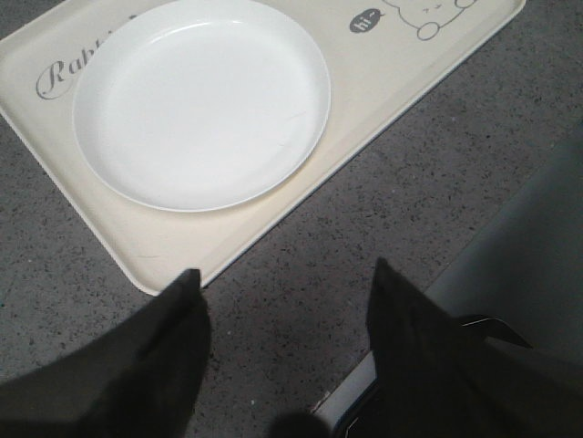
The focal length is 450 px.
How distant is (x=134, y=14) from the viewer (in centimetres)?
38.0

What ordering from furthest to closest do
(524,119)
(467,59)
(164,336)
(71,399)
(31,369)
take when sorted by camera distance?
(467,59)
(524,119)
(31,369)
(164,336)
(71,399)

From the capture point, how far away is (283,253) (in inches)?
11.45

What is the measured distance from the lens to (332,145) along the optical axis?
319 mm

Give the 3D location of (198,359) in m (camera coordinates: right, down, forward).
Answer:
(-0.022, 0.037, 0.103)

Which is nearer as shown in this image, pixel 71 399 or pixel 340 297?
pixel 71 399

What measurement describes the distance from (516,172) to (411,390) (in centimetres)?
25.7

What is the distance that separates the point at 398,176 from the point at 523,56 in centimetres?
14.4

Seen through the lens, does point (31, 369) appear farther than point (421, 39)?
No

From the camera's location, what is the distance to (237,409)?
0.255 metres

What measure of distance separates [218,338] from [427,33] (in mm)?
276

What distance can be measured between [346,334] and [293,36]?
22.0 cm

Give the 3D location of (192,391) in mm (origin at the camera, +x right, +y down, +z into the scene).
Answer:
(-22, 43, 100)

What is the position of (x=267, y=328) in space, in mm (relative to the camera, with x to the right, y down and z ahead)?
(-15, 79, 272)

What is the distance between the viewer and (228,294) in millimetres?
281

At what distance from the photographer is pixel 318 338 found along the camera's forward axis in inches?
10.55

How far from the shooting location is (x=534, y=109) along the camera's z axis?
326mm

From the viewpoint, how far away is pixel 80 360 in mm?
72

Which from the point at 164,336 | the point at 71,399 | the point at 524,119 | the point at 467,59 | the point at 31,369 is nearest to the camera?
the point at 71,399

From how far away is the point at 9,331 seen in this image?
27.9 cm

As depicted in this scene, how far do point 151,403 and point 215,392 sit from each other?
196mm

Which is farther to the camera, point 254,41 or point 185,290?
point 254,41

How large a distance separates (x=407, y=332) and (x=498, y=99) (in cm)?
28.9
